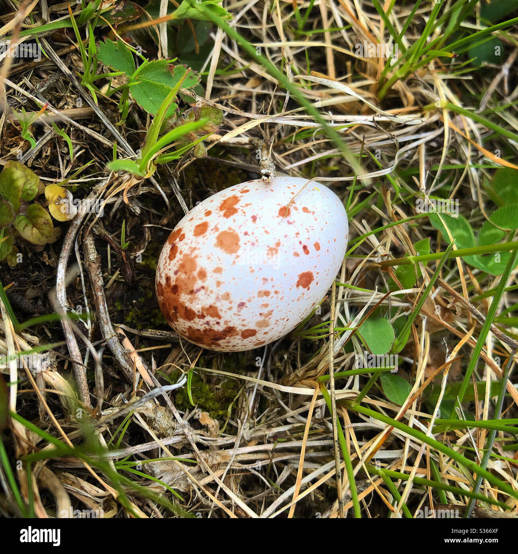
Operator: How far back from the lens is the speckled egg?
Robot: 4.2 cm.
Operator: Distance between the speckled egg at <251, 263> and the twig at <104, 308> please
Robot: 1.5 cm.
Operator: Between the point at <228, 62> and the small green leaf at <160, 85>, how far is it?
Robot: 1.3 cm.
Operator: Kindly provide the distance between the point at <436, 368> and the point at <130, 303>.
Robot: 3.3 cm.
Operator: Is the small green leaf at <160, 85> less than 2 cm out from the lens? (Y/N)
Robot: N.
Operator: Range to the twig at <104, 308>?
Robot: 4.7 cm.
Operator: Estimate how far from the lens the point at <228, 62> is.
Robot: 5.5 cm.
Operator: How far does the camera sit from the point at <130, 303>?
Robot: 5.0 cm.
